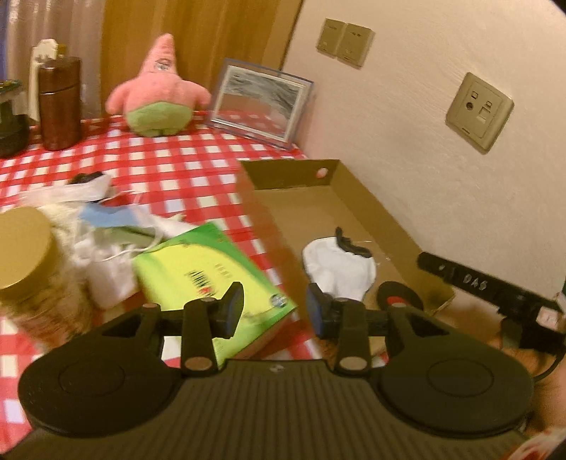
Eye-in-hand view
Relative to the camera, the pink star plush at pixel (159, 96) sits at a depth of 45.3 centimeters.
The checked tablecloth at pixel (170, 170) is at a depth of 45.1 centimeters.
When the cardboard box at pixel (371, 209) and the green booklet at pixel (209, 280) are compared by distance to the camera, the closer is the green booklet.
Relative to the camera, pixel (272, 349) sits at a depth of 26.9 centimeters.
